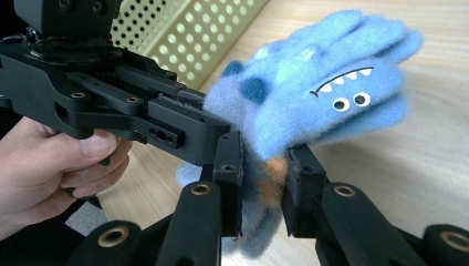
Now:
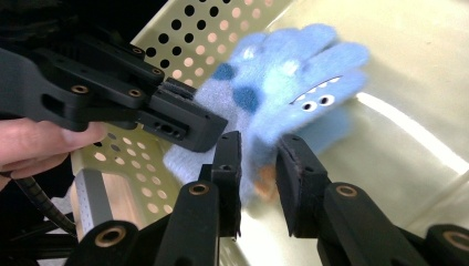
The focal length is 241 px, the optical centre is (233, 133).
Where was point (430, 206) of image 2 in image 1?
[229, 46]
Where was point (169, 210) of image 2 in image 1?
hidden
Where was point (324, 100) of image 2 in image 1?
moved
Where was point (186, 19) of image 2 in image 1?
[131, 10]
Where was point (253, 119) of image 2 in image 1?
moved
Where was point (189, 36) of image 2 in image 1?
[135, 20]
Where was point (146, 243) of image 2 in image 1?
on the gripper
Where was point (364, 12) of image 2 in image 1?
out of view
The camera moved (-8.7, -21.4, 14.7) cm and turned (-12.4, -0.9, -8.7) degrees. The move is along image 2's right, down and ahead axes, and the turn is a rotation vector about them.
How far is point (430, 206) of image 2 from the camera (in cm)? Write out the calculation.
In image 1: (229, 46)
Lens distortion: small
With the camera's turn undone = (229, 46) rotated by (12.4, 0.9, 8.7) degrees = (252, -18)
Parallax in y = -18 - 206 = -224 px
Pixels from centre = -18 - 133 = -151 px
Depth = (focal length * move down - pixels from centre * move ahead) / parallax = (241 * (-21.4) - (-151) * 14.7) / (-224) = (-5157.4 - (-2219.7)) / (-224) = -2937.7 / (-224) = 13.1 cm
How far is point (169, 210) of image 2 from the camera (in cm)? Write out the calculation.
In image 1: hidden, so can't triangulate
Depth ≈ 19.2 cm
